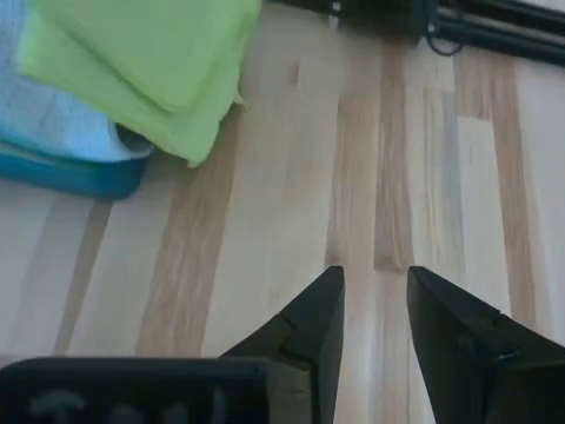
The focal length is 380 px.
Question: Tool tip moves 30 centimeters along its heading. Still short of the pale towel at (x=14, y=106) afterwards?
Answer: no

Question: How far apart sideways are the gripper tips and the pale towel at (x=14, y=106), and in what direction in cm? Roughly is fine.
Answer: 23 centimeters to the left

Question: Looking at the wrist camera feed, what's the up/down separation between the pale towel at (x=14, y=106) and the gripper's pointing line in cm? Roughly is fine.
Answer: 3 centimeters up

